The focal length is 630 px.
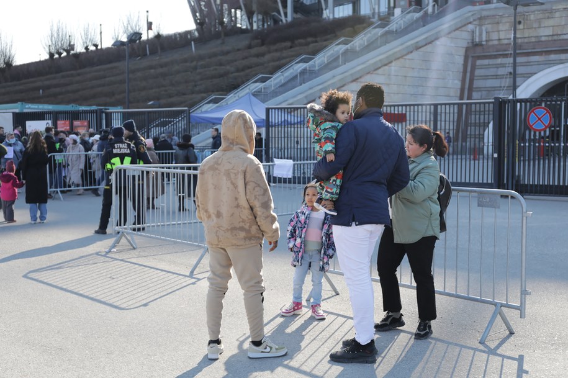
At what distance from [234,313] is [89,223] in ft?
20.9

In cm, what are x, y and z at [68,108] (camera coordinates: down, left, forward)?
(-386, 1039, 3036)

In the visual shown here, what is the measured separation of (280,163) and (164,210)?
2.23m

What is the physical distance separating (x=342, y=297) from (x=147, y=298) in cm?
196

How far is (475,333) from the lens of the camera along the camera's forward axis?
5234 mm

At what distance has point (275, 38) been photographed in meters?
52.2

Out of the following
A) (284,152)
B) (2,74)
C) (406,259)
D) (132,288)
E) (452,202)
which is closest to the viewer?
(132,288)

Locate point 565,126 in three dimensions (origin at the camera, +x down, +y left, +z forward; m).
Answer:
(-1.45, -6.58, 14.73)

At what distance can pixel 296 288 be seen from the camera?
5730mm

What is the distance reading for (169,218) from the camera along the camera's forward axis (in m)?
9.50

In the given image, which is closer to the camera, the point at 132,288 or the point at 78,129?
the point at 132,288

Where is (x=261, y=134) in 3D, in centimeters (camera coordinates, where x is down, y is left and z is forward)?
(-184, 77, 2123)

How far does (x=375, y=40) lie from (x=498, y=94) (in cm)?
802

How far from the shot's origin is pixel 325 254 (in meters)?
5.59

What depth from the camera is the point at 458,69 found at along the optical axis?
119 feet

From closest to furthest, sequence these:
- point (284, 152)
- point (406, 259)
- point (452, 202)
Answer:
point (406, 259) → point (452, 202) → point (284, 152)

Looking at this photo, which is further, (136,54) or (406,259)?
(136,54)

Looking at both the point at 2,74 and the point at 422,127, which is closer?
the point at 422,127

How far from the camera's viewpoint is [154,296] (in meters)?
6.35

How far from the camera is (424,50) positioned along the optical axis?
34.0m

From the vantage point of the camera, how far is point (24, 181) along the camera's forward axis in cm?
1141

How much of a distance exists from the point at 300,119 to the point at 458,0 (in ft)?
79.7

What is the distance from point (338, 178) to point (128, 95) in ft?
89.4
